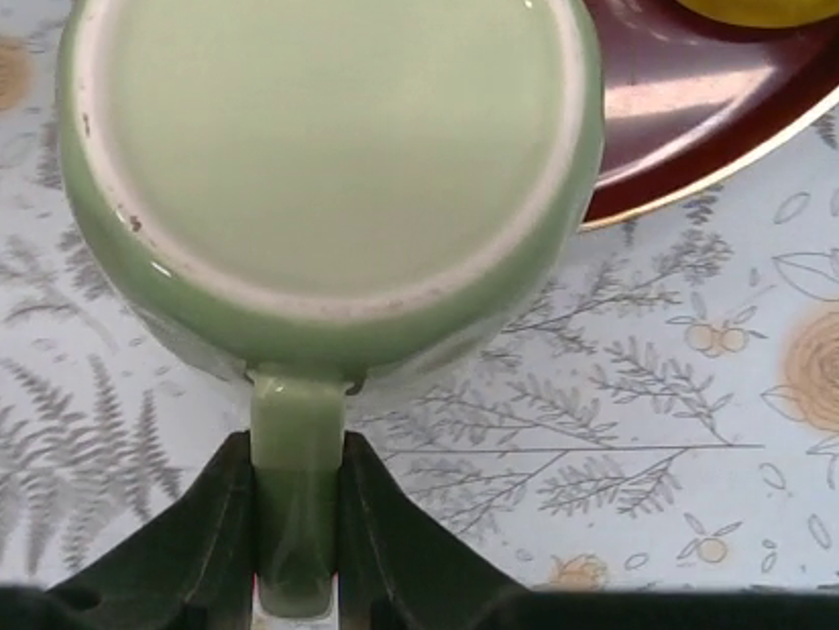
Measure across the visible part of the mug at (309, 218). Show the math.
Real span ≈ 7.3 cm
Endpoints: (131, 305), (599, 79)
Span in the image = √((599 - 131)² + (305 - 79)²) = 520 px
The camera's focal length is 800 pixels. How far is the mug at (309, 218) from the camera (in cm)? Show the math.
Depth = focal length · real span / span in the image = 800 · 7.3 / 520 = 11.2 cm
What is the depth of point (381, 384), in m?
0.118
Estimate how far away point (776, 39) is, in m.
0.244
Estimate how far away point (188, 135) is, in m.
0.108
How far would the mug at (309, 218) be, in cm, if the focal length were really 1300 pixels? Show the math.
Depth = focal length · real span / span in the image = 1300 · 7.3 / 520 = 18.2 cm
